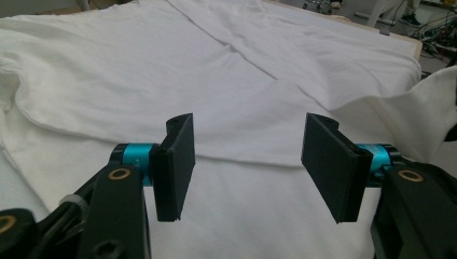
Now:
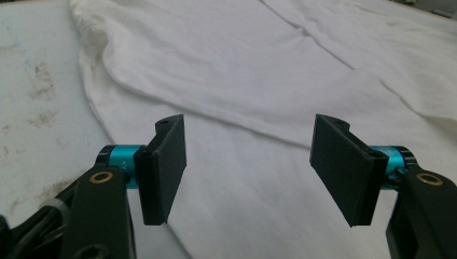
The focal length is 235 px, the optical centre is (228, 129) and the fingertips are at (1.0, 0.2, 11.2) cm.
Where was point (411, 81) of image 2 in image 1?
[324, 84]
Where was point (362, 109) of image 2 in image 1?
[283, 117]
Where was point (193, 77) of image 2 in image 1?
[121, 107]
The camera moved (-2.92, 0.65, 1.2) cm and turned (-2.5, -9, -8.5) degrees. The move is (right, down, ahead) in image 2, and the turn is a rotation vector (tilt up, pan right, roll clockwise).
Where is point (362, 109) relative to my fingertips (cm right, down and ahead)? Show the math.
Match in image 1: (283, 117)
Lens distortion: small
With the camera's turn undone = (283, 117) rotated by (2.5, 9, 8.5) degrees = (326, 117)
Disparity in x = 326 - 362 = -36 px
Pixels from centre = 326 - 228 = 98 px
Depth = (focal length * move right - pixels from centre * move ahead) / disparity = (235 * (-2.92) - 98 * 1.2) / (-36) = (-686.2 - 117.6) / (-36) = -803.8 / (-36) = 22.3 cm
Right of the camera = (x - centre x) * depth / focal length = (362 - 228) * 22.3 / 235 = 12.7 cm
Down from the camera = (y - centre y) * depth / focal length = (109 - 129) * 22.3 / 235 = -1.9 cm
From the fingertips = (right, down, depth) - fingertips = (12.7, -1.9, 22.3) - (1.0, 0.2, 11.2) = (11.7, -2.1, 11.1) cm
Would the fingertips close on that exact spot? no
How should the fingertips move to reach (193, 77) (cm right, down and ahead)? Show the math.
Match in image 1: (121, 107)
Lens distortion: small
With the camera's turn undone = (121, 107) rotated by (2.5, 9, 8.5) degrees = (167, 86)
Disparity in x = 167 - 193 = -26 px
Pixels from centre = 167 - 228 = -61 px
Depth = (focal length * move right - pixels from centre * move ahead) / disparity = (235 * (-2.92) - (-61) * 1.2) / (-26) = (-686.2 - (-73.2)) / (-26) = -613 / (-26) = 23.6 cm
Right of the camera = (x - centre x) * depth / focal length = (193 - 228) * 23.6 / 235 = -3.5 cm
Down from the camera = (y - centre y) * depth / focal length = (77 - 129) * 23.6 / 235 = -5.2 cm
From the fingertips = (right, down, depth) - fingertips = (-3.5, -5.2, 23.6) - (1.0, 0.2, 11.2) = (-4.5, -5.4, 12.4) cm
Would the fingertips close on that exact spot? no
